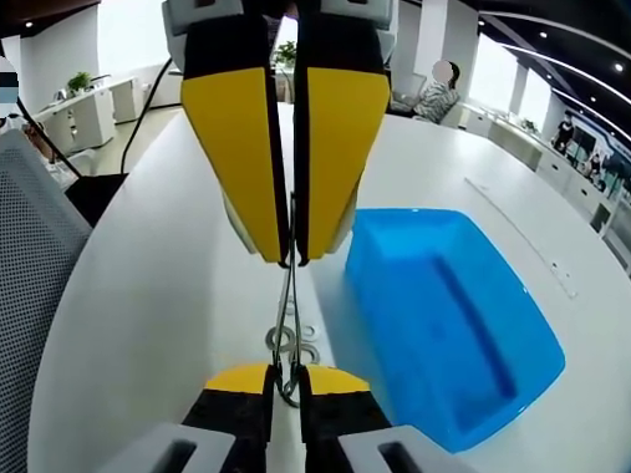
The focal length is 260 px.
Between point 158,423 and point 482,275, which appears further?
point 482,275

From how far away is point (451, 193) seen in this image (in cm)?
37.4

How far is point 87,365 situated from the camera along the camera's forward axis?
109mm

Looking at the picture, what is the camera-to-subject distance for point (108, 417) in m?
0.090

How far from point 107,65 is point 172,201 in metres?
4.644

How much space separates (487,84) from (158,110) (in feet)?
19.068

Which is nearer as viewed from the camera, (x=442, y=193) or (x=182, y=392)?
(x=182, y=392)

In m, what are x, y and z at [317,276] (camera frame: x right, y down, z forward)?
(0.002, 0.032, 0.207)

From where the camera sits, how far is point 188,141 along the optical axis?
1.360 ft

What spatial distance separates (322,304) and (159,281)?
5.04 inches

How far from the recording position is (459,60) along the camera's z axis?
299.1cm

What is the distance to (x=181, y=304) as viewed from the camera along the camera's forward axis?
167 millimetres

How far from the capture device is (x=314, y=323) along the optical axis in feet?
0.569

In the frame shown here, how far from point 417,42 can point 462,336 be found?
15.327 ft

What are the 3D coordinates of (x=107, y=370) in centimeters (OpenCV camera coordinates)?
(-13.2, 8.6, 11.3)

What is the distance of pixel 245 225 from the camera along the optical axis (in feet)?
0.189

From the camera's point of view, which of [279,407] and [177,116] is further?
[177,116]

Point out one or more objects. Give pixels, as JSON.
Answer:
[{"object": "thin silvery metal tweezers", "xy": [288, 318]}]
